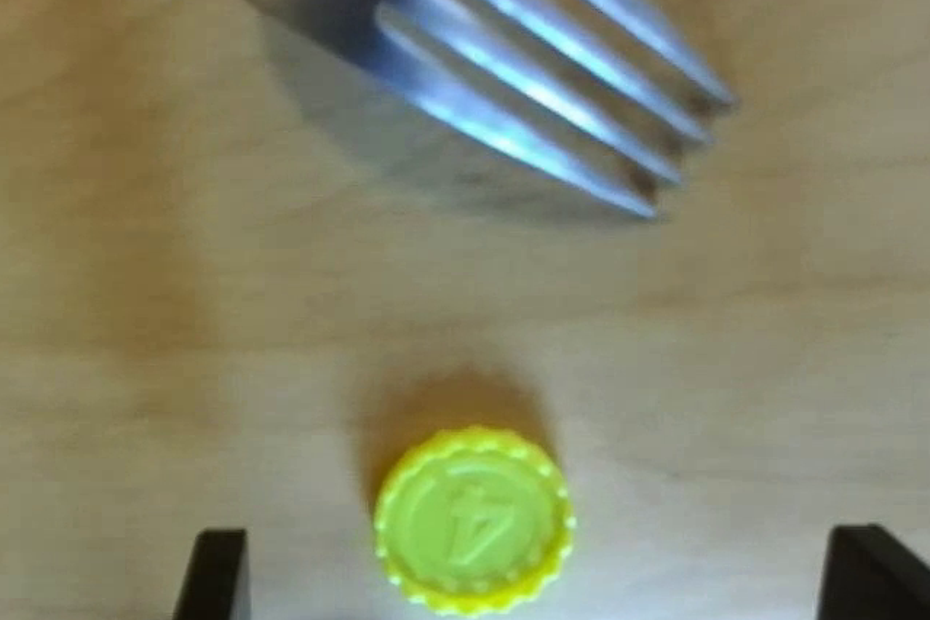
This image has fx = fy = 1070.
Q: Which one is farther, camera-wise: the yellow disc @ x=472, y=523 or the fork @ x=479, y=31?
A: yellow disc
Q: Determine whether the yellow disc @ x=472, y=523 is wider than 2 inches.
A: no
